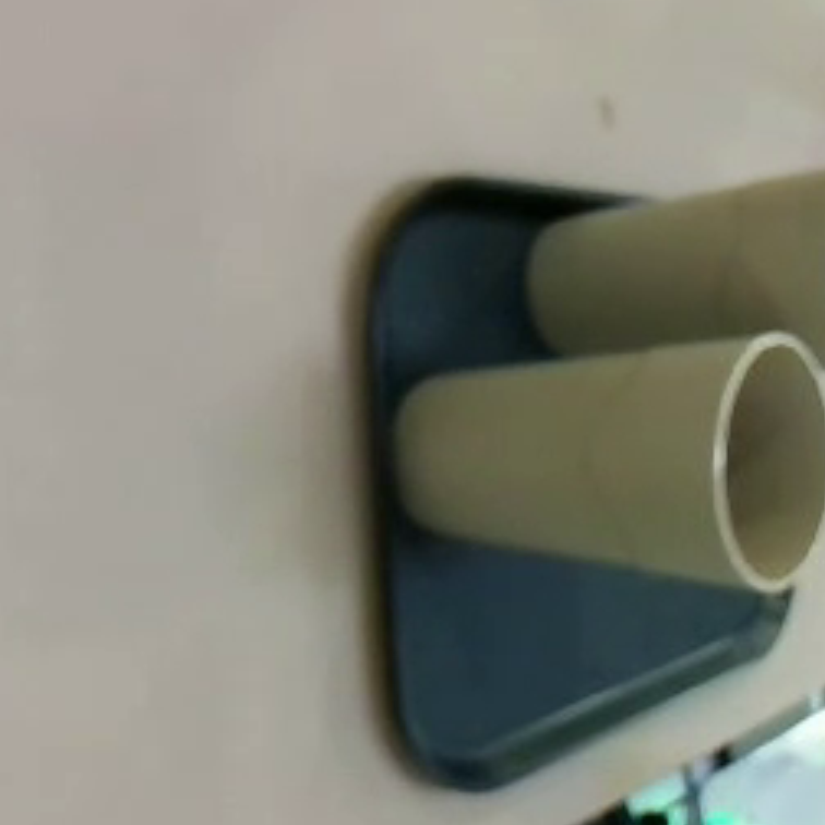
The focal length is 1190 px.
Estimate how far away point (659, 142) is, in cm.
62.3
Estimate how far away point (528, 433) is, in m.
0.419
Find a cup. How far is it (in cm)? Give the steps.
Position in the image: (656, 459)
Opposite edges: (601, 358), (626, 563)
Apparent span = √((626 − 601)² + (563 − 358)²) = 207 px
Actual span ≈ 7.2 cm
Depth = focal length × actual span ÷ apparent span = 1190 × 7.2 ÷ 207 = 41.4 cm
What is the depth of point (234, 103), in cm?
40.9
